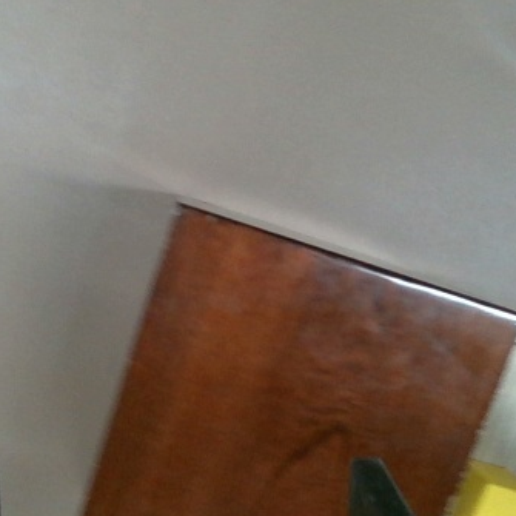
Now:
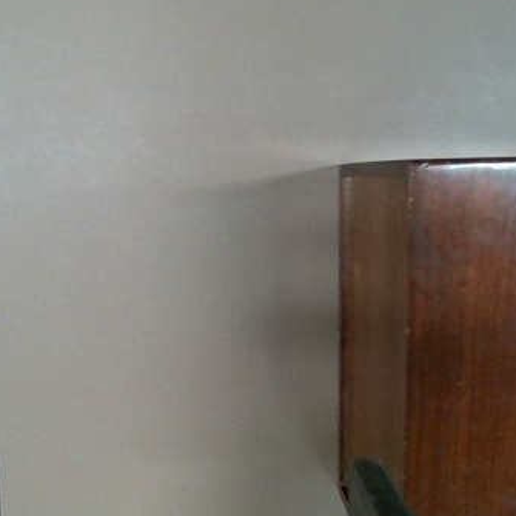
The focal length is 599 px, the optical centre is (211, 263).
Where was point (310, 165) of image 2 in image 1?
[154, 187]
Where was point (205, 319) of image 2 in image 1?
[8, 297]
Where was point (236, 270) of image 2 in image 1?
[53, 261]
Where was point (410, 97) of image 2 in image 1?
[266, 157]
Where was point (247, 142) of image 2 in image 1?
[101, 144]
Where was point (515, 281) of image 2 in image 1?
[242, 348]
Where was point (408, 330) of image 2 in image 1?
[130, 361]
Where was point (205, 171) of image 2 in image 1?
[53, 158]
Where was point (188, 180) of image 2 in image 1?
[34, 161]
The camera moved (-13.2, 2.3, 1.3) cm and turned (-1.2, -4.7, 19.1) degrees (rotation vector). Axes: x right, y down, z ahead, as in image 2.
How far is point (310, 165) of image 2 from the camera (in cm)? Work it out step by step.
In image 1: (154, 187)
Lens distortion: small
With the camera's turn undone = (154, 187) rotated by (1.2, 4.7, -19.1) degrees = (179, 190)
Parallax in x = 179 - 310 = -131 px
Pixels from centre = 179 - 211 = -32 px
Depth = (focal length × move right - pixels from centre × move ahead) / parallax = (599 × (-13.2) - (-32) × 1.3) / (-131) = (-7906.8 - (-41.6)) / (-131) = -7865.2 / (-131) = 60.0 cm
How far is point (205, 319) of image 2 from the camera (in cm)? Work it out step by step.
In image 1: (8, 297)
Lens distortion: small
With the camera's turn undone = (8, 297) rotated by (1.2, 4.7, -19.1) degrees = (80, 339)
Parallax in x = 80 - 205 = -125 px
Pixels from centre = 80 - 211 = -131 px
Depth = (focal length × move right - pixels from centre × move ahead) / parallax = (599 × (-13.2) - (-131) × 1.3) / (-125) = (-7906.8 - (-170.3)) / (-125) = -7736.5 / (-125) = 61.9 cm
